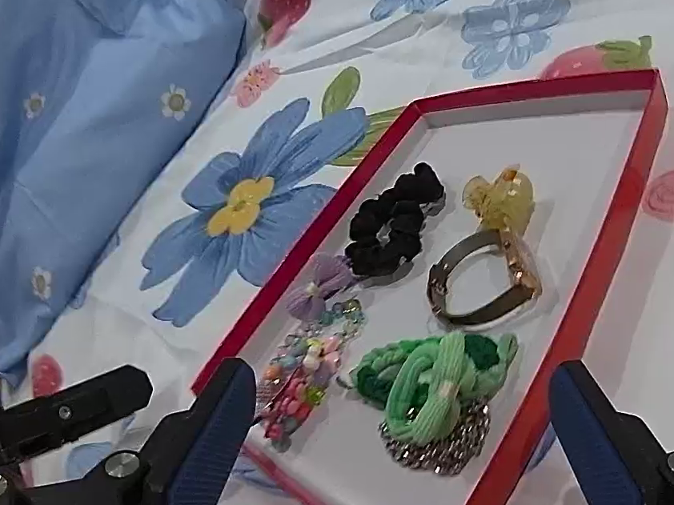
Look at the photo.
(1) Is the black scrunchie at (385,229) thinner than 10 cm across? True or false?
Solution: True
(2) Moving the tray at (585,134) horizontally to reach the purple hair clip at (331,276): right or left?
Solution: Left
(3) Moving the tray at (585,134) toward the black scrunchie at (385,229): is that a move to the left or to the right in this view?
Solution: Left
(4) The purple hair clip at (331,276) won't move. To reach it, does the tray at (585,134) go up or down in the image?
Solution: Down
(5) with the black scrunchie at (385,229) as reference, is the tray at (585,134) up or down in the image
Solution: Up
